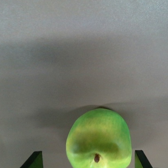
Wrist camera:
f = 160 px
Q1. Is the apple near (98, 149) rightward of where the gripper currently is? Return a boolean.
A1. true

